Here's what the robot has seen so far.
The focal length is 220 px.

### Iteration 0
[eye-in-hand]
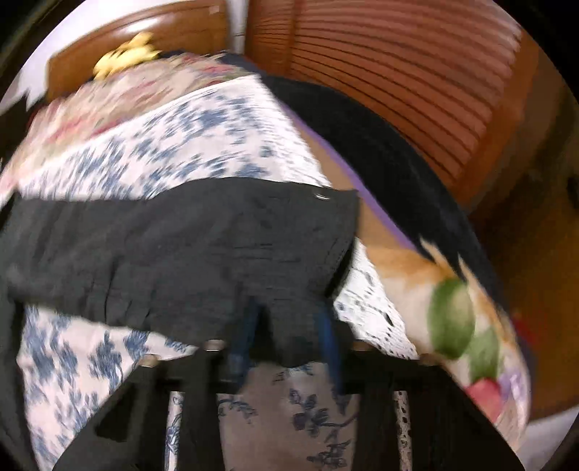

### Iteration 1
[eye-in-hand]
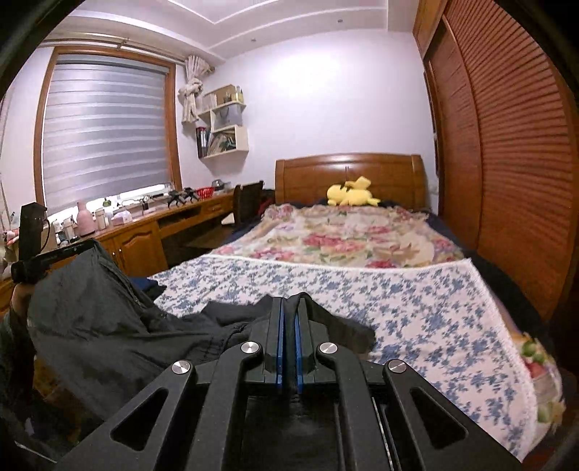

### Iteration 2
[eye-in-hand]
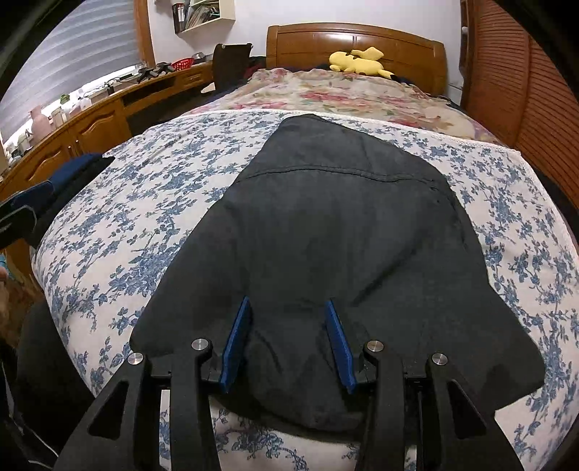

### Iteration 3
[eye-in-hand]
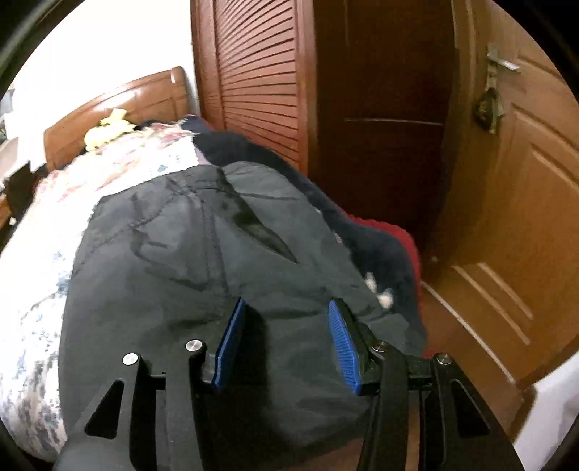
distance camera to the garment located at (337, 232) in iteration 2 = 6.7 in
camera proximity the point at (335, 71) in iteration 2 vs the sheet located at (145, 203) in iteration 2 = The sheet located at (145, 203) in iteration 2
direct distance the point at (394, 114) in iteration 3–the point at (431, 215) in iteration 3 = 18.4 in
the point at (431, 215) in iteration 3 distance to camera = 29.8 in
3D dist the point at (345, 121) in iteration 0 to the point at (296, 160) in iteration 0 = 5.1 in
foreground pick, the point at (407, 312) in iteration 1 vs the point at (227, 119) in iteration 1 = The point at (407, 312) in iteration 1
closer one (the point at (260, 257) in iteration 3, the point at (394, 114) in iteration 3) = The point at (260, 257) in iteration 3
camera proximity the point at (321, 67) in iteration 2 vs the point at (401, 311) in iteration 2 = The point at (401, 311) in iteration 2
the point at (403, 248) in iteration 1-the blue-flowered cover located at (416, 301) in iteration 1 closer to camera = The blue-flowered cover located at (416, 301) in iteration 1
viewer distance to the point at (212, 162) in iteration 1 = 96.2 in
